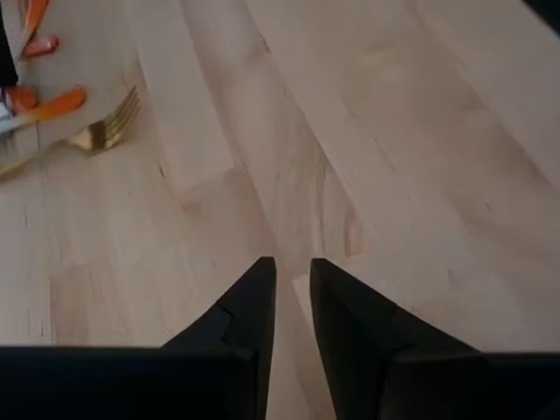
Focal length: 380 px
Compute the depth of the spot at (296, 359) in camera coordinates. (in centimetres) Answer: The depth is 18.3 centimetres.
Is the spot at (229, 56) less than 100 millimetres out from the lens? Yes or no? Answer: No
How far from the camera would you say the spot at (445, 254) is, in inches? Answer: I'd say 7.5 inches.
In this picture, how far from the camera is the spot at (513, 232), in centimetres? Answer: About 18.7 centimetres.
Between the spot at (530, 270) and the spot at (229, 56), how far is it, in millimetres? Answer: Estimated: 223 millimetres.
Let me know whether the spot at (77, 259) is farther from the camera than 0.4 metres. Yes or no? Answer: No
